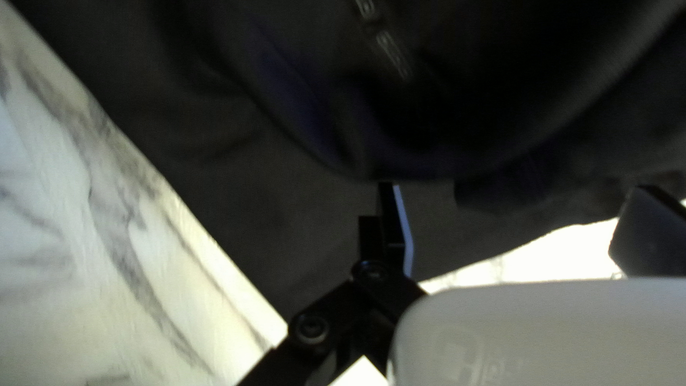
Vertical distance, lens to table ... 17.8 cm
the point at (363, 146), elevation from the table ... 1.5 cm
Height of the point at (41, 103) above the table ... 0.0 cm
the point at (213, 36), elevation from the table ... 1.5 cm
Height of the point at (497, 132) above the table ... 1.8 cm
